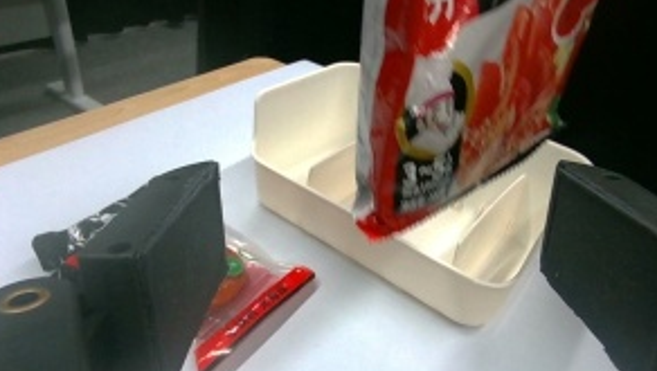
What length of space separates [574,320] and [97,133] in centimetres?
44.6

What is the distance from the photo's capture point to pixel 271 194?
0.389 m

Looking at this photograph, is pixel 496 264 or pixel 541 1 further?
pixel 496 264

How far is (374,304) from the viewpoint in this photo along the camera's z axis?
0.336m

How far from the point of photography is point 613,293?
79 mm

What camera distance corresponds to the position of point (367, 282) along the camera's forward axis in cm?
35.3

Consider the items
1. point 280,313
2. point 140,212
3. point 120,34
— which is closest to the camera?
point 140,212

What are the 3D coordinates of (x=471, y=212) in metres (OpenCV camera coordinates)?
(0.127, 0.024, 0.426)

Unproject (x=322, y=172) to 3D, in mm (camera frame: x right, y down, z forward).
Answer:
(-4, -10, 375)

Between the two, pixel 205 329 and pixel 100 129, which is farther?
pixel 100 129

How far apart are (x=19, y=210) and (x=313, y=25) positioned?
1.165 metres

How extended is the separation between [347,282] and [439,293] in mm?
69

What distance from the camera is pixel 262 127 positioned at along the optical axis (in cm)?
39.3

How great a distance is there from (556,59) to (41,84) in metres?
2.113

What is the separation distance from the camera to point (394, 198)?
20.1 centimetres

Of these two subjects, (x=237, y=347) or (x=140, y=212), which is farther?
(x=237, y=347)

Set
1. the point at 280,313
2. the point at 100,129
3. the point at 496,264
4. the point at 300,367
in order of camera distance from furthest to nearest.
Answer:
1. the point at 100,129
2. the point at 496,264
3. the point at 280,313
4. the point at 300,367

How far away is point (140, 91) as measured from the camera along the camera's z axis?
77.82 inches

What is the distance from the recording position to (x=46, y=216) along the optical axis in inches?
14.68

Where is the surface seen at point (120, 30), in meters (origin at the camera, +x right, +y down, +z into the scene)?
(-0.987, -0.735, 2.419)

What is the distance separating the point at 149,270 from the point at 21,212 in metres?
0.363

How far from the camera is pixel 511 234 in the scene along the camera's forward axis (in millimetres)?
396

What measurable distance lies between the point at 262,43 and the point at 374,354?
1423 millimetres
